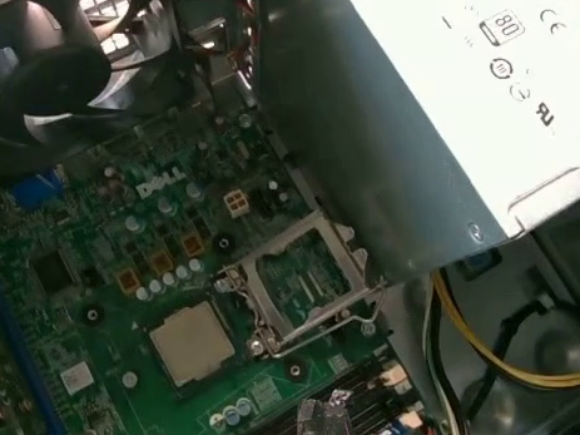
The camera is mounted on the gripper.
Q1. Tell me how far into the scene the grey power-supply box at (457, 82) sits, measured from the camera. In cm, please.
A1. 13.6 centimetres

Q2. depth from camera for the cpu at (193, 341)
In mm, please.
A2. 244 millimetres

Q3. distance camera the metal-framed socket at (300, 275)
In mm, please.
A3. 264 millimetres

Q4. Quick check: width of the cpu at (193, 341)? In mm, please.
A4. 33 millimetres

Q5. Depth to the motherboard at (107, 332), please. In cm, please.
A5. 24.9 centimetres

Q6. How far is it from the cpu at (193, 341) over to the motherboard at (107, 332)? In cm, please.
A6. 4.5 centimetres

